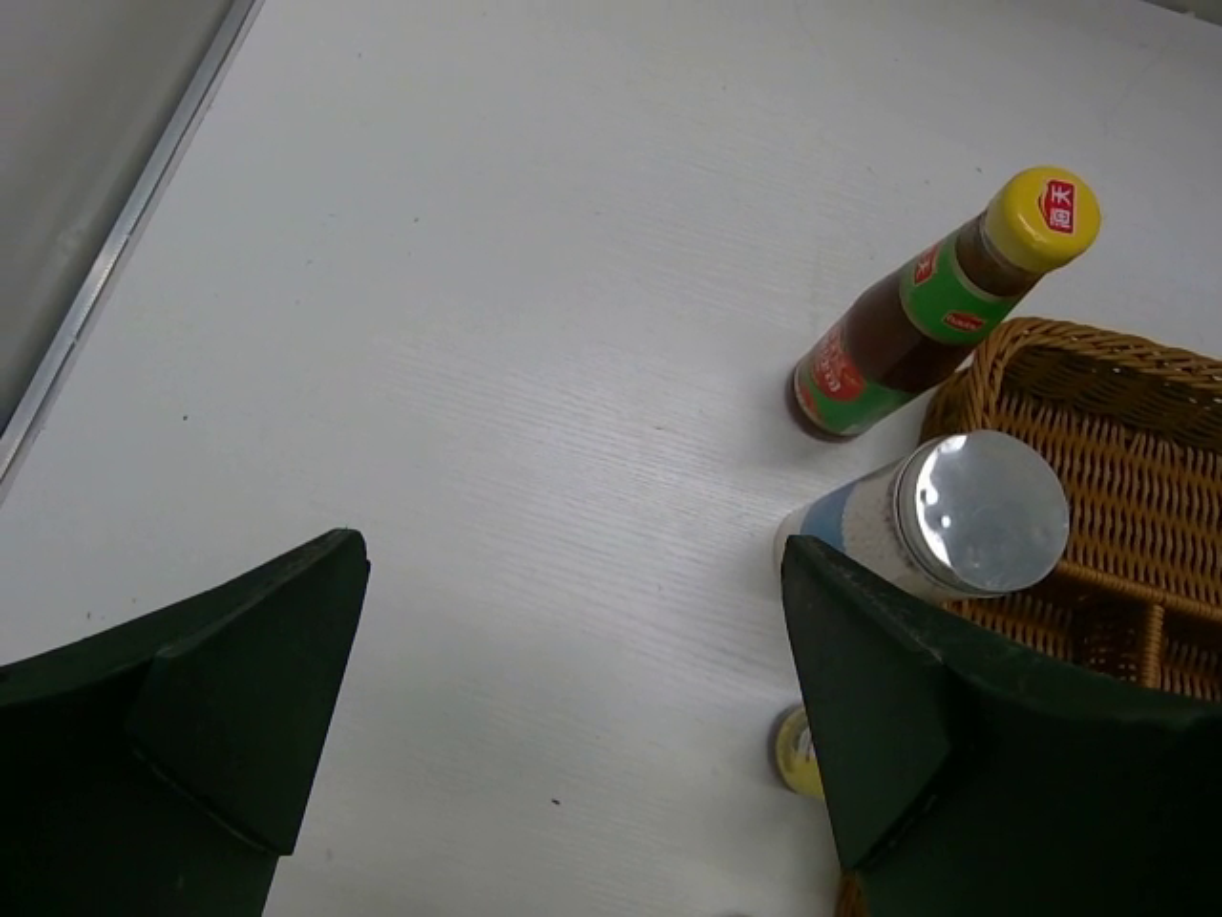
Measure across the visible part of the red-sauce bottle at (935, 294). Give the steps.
Physical size ≈ 4.1 cm
Opposite edges: (911, 263), (975, 346)
Size in the image = sqrt((975 - 911)^2 + (346 - 263)^2) = 105 px
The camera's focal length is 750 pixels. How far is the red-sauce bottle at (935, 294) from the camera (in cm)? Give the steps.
Depth = focal length * physical size / size in the image = 750 * 4.1 / 105 = 29.3 cm
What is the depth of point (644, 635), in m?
0.38
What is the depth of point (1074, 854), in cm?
6.1
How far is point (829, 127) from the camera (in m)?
0.46
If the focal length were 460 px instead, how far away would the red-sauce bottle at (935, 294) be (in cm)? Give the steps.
Depth = focal length * physical size / size in the image = 460 * 4.1 / 105 = 18.0 cm
